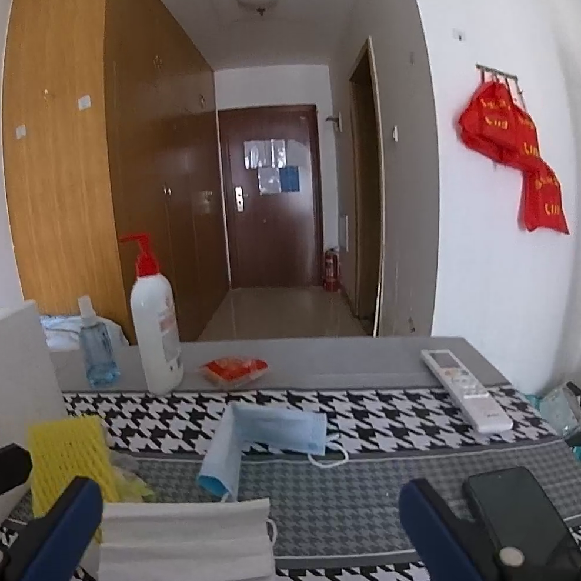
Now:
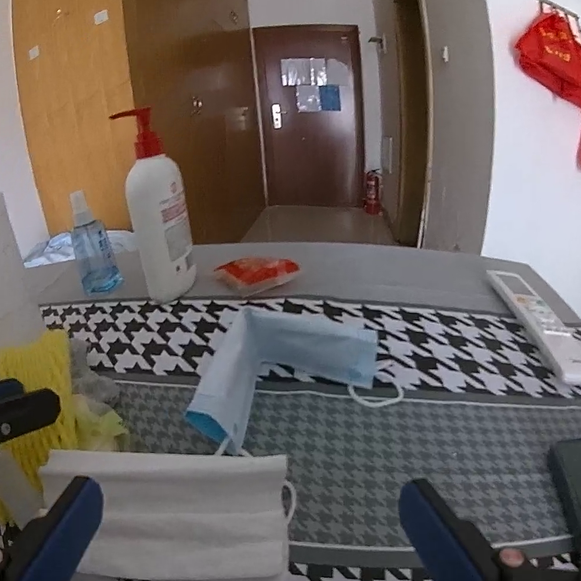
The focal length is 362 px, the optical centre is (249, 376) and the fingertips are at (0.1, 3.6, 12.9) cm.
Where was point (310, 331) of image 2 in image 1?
[278, 418]
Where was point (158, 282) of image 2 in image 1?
[155, 379]
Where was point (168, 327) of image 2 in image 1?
[167, 416]
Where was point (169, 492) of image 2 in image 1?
[190, 526]
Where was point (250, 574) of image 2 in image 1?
[250, 576]
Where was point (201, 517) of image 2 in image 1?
[213, 542]
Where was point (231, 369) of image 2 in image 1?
[226, 447]
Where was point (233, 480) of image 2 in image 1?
[233, 516]
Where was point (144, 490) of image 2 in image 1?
[169, 526]
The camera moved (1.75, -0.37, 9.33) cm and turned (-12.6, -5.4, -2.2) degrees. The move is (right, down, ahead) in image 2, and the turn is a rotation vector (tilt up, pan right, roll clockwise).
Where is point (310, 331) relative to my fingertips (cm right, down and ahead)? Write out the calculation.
In image 1: (278, 418)
Lens distortion: small
With the camera's turn undone = (278, 418) rotated by (12.6, 5.4, 2.2) degrees = (313, 340)
Disparity in y = 340 - 331 = 9 px, too small to triangulate
Estimated depth ≈ 22.4 cm
Right of the camera = (x - centre x) · depth / focal length = (310 - 249) · 22.4 / 362 = 3.8 cm
Down from the camera = (y - centre y) · depth / focal length = (331 - 376) · 22.4 / 362 = -2.8 cm
From the fingertips = (right, down, depth) - fingertips = (3.8, -2.8, 22.4) - (0.1, 3.6, 12.9) = (3.7, -6.4, 9.5) cm
Would the fingertips close on that exact spot? no
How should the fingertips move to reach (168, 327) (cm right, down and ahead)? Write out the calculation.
In image 1: (167, 416)
Lens distortion: small
With the camera's turn undone = (167, 416) rotated by (12.6, 5.4, 2.2) degrees = (202, 334)
Disparity in x = 202 - 168 = 34 px
Pixels from centre = 202 - 249 = -47 px
Depth = (focal length · move right - pixels from centre · move ahead) / disparity = (362 · 1.75 - (-47) · 9.33) / 34 = (633.5 - (-438.51)) / 34 = 1072.01 / 34 = 31.5 cm
Right of the camera ≈ -7.3 cm
Down from the camera ≈ -4.4 cm
From the fingertips = (right, down, depth) - fingertips = (-7.3, -4.4, 31.5) - (0.1, 3.6, 12.9) = (-7.4, -8.0, 18.6) cm
Would the fingertips close on that exact spot? no
